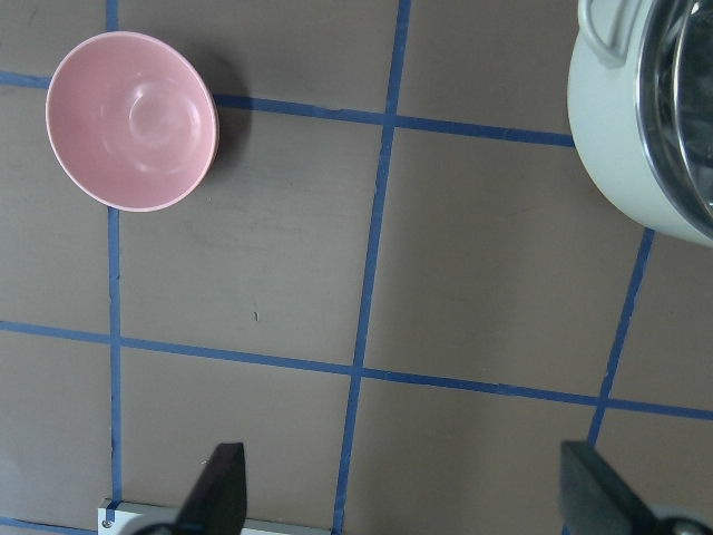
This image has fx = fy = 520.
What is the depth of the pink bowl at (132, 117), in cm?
41.9
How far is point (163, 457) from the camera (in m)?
0.55
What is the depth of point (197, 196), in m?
0.47
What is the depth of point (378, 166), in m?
0.45
